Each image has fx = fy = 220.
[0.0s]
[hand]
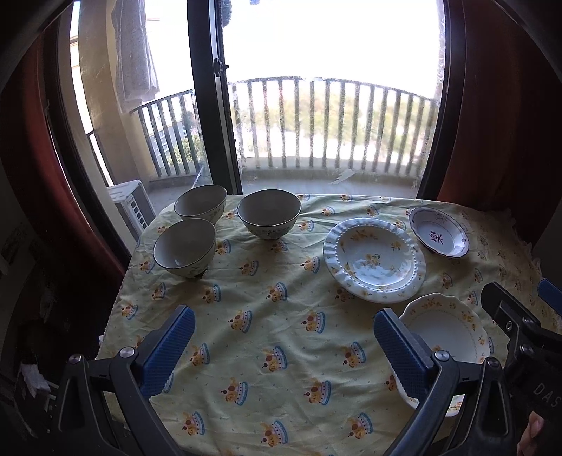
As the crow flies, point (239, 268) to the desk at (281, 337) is 6.3 in.
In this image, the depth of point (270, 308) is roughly 13.3 in.
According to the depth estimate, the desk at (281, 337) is 12.1 in from the camera.
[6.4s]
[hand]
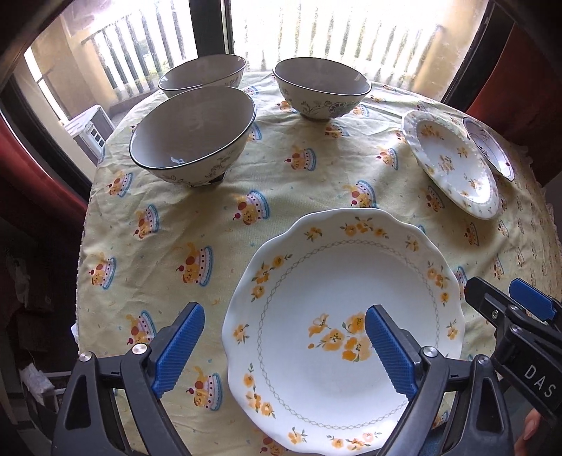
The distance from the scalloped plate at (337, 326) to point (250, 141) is 9.0 in.
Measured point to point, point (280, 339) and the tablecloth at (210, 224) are 4.8 in apart.
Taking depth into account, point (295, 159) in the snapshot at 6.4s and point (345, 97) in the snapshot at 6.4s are 3.7 in apart.
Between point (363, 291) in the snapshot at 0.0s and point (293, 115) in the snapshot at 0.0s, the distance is 22.2 in.
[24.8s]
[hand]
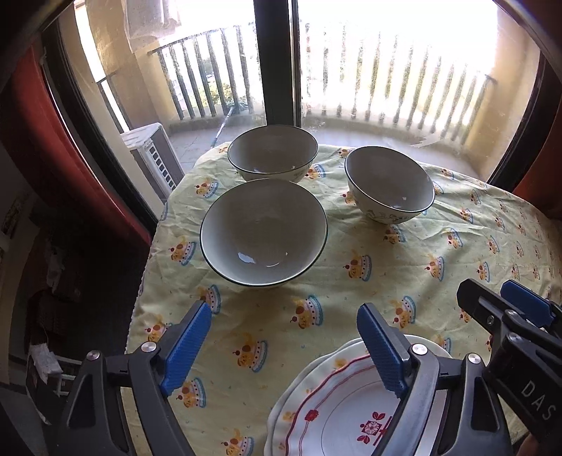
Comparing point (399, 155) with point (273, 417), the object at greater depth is point (399, 155).
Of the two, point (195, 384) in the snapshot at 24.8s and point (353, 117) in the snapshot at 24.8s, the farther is point (353, 117) in the snapshot at 24.8s.
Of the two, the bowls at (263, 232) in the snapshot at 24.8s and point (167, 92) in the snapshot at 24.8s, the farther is point (167, 92) in the snapshot at 24.8s.
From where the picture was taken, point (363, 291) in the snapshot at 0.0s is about 12.7 in away.
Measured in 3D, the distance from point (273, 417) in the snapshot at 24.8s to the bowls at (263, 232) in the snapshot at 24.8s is 7.8 in.
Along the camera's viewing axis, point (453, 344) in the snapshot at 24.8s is 7.5 in out.
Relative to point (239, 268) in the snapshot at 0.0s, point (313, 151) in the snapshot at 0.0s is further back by 10.9 in.
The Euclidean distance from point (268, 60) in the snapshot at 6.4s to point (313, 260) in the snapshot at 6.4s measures 22.8 in.
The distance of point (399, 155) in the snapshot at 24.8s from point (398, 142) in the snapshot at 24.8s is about 69.0 in.
